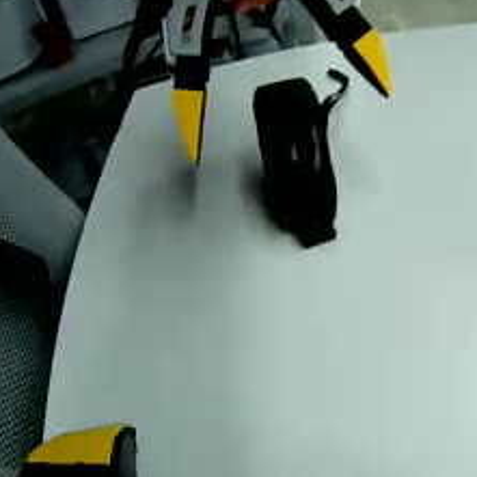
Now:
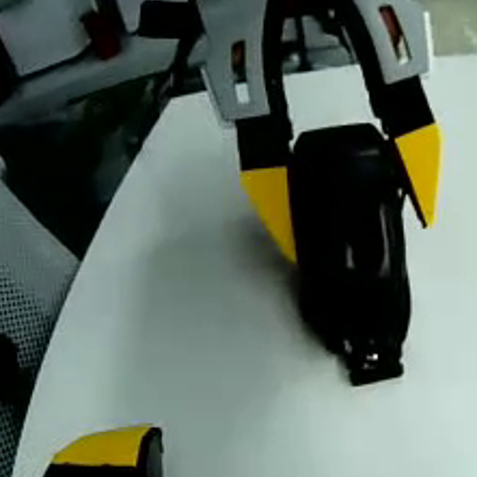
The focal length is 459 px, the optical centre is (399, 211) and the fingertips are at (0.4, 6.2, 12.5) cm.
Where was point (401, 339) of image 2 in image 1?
[333, 213]
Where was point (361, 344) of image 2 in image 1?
[307, 220]
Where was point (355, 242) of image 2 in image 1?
[297, 142]
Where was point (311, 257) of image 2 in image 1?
[271, 161]
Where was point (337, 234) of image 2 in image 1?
[286, 136]
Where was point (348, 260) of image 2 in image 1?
[293, 154]
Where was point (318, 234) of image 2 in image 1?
[275, 141]
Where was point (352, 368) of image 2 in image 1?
[302, 236]
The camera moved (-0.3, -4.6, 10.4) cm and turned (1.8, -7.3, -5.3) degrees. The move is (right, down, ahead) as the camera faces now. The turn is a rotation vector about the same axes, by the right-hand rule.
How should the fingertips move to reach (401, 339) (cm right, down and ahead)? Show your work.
In image 1: (333, 213)
Lens distortion: small
Corrected for the turn = (333, 213) rotated by (-1.8, 7.3, 5.3) degrees = (391, 224)
Shift in y = 224 - 339 = -115 px
Pixels from centre = 224 - 211 = 13 px
Depth = (focal length × move down - pixels from centre × move ahead) / shift = (459 × (-4.6) - 13 × 10.4) / (-115) = (-2111.4 - 135.2) / (-115) = -2246.6 / (-115) = 19.5 cm
Right of the camera ≈ 0.1 cm
Down from the camera ≈ 5.6 cm
Offset = (right, down, depth) - fingertips = (0.1, 5.6, 19.5) - (0.4, 6.2, 12.5) = (-0.3, -0.6, 7.0) cm
Between the fingers? no
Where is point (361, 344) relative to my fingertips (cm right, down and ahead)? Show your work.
In image 1: (307, 220)
Lens distortion: small
Corrected for the turn = (307, 220) rotated by (-1.8, 7.3, 5.3) degrees = (365, 228)
Shift in y = 228 - 344 = -116 px
Pixels from centre = 228 - 211 = 17 px
Depth = (focal length × move down - pixels from centre × move ahead) / shift = (459 × (-4.6) - 17 × 10.4) / (-116) = (-2111.4 - 176.8) / (-116) = -2288.2 / (-116) = 19.7 cm
Right of the camera ≈ -1.7 cm
Down from the camera ≈ 5.9 cm
Offset = (right, down, depth) - fingertips = (-1.7, 5.9, 19.7) - (0.4, 6.2, 12.5) = (-2.1, -0.3, 7.2) cm
Between the fingers? no
